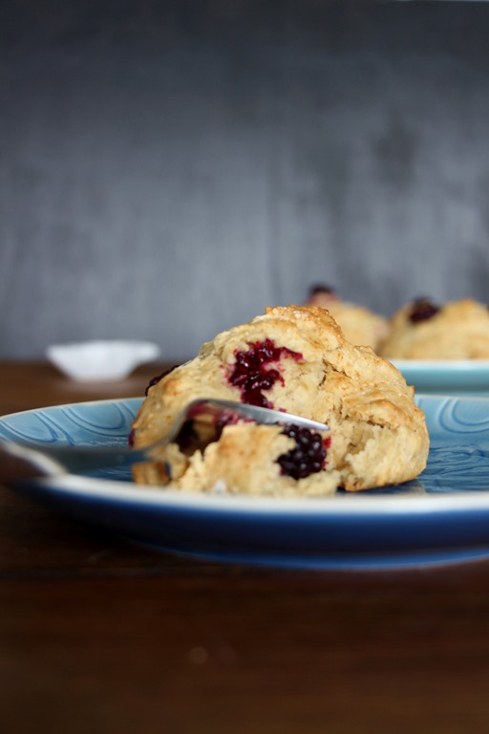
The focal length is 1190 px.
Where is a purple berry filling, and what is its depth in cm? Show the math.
Pixel: (259, 371)
Edges: (241, 398), (276, 346)
Apparent span = √((276 − 241)² + (398 − 346)²) = 63 px
Physical span ≈ 2.0 cm
Distance = focal length × physical span / apparent span = 1190 × 2.0 / 63 = 37.8 cm
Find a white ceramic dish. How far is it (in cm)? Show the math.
Pixel: (101, 357)
Edges: (51, 360), (159, 355)
Apparent span = √((159 − 51)² + (360 − 355)²) = 108 px
Physical span ≈ 6.9 cm
Distance = focal length × physical span / apparent span = 1190 × 6.9 / 108 = 76.0 cm
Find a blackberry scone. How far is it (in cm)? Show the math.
Pixel: (295, 386)
Edges: (138, 415), (421, 412)
Apparent span = √((421 − 138)² + (415 − 412)²) = 283 px
Physical span ≈ 8.9 cm
Distance = focal length × physical span / apparent span = 1190 × 8.9 / 283 = 37.4 cm
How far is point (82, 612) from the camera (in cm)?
28.2
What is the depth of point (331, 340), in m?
0.40
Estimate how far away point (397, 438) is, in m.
0.37
